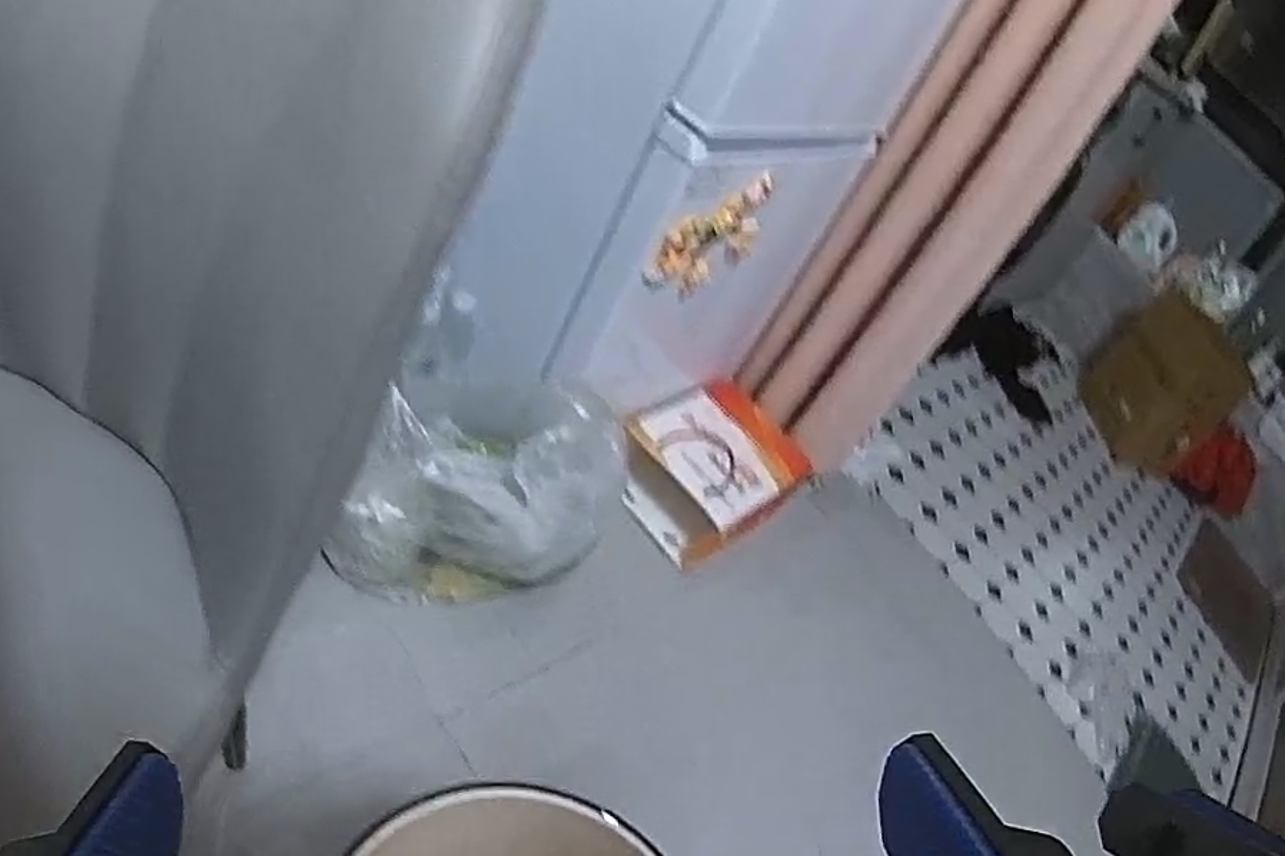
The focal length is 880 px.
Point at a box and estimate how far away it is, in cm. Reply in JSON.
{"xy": [713, 467], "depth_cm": 123.2}
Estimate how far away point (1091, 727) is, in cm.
133.6
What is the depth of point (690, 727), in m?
1.076
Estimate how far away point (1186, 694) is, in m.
1.511
